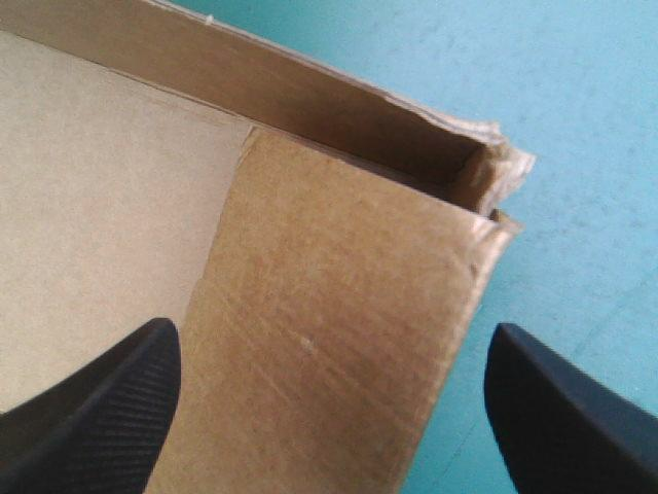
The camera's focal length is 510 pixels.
The off-center distance of the box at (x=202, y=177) from the gripper centerline is 6 cm left.
Looking down the gripper's axis, the fingertips are behind the box by 12 cm.
